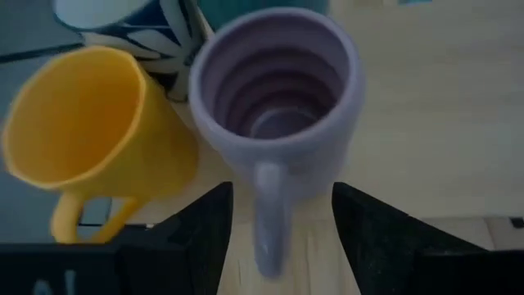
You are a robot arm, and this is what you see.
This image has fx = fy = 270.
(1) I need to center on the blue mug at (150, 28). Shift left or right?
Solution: left
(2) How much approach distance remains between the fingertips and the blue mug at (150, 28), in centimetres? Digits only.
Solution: 7.5
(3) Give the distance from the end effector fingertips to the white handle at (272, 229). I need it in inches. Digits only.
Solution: 0.6
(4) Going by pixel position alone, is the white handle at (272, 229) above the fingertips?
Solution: no
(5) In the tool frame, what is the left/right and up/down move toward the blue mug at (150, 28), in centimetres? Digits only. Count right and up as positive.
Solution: [-7.8, 7.0]
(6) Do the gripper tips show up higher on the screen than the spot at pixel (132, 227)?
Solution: yes
